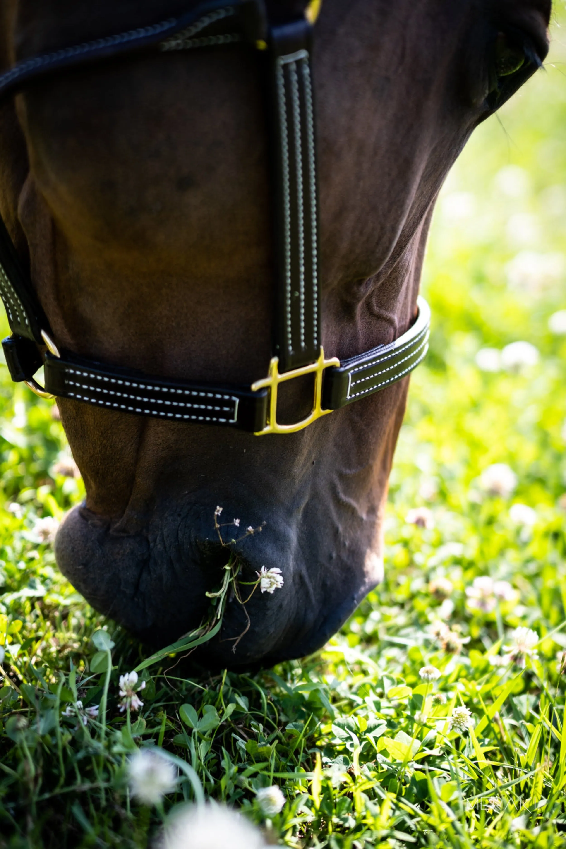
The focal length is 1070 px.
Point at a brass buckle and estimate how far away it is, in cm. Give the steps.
Location: (289, 376)
Endpoints: (256, 435), (323, 351)
Size in pixels = sqrt((323 - 256)^2 + (435 - 351)^2) = 107 px
Actual size: about 6.0 cm
Depth = focal length * actual size / size in pixels = 1070 * 6.0 / 107 = 60.0 cm
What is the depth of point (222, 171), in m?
0.537
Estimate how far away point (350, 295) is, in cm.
61.3
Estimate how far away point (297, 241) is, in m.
0.556
